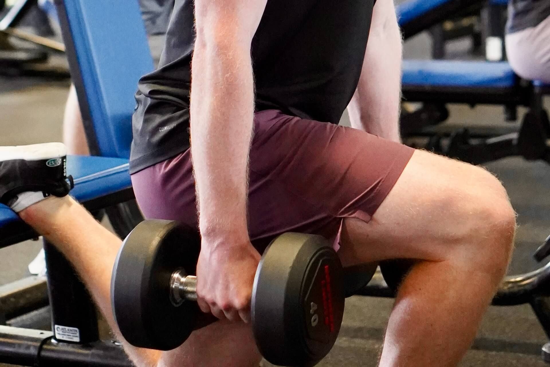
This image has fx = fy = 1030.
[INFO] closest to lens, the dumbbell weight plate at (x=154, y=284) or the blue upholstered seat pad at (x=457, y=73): the dumbbell weight plate
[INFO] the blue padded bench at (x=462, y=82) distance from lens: 9.4 ft
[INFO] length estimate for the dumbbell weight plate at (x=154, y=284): 0.5 ft
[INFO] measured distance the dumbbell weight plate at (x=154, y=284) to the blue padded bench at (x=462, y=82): 5.7 ft
